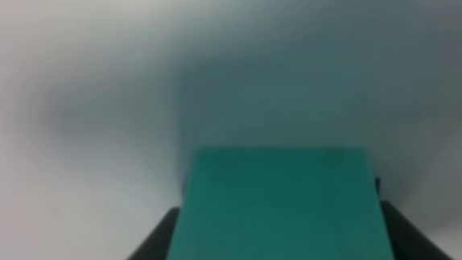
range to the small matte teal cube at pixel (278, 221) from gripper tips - 2.3 cm
